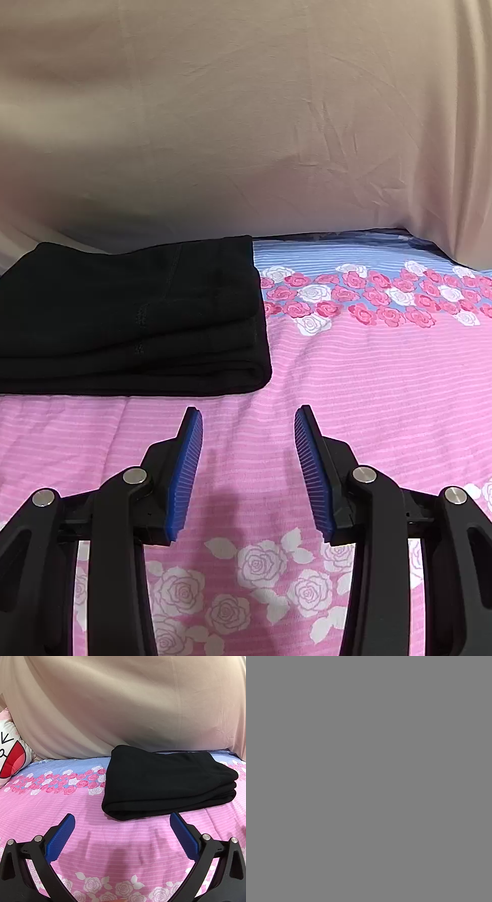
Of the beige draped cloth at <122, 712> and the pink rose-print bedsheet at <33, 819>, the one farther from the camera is the beige draped cloth.
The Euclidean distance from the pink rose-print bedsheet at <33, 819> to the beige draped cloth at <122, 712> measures thirty-five centimetres.
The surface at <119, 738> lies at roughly thirty-seven centimetres from the camera.
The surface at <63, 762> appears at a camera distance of forty-four centimetres.
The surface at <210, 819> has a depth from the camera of eighteen centimetres.
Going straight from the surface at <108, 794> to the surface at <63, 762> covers thirty-five centimetres.
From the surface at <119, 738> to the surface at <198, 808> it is thirty-one centimetres.
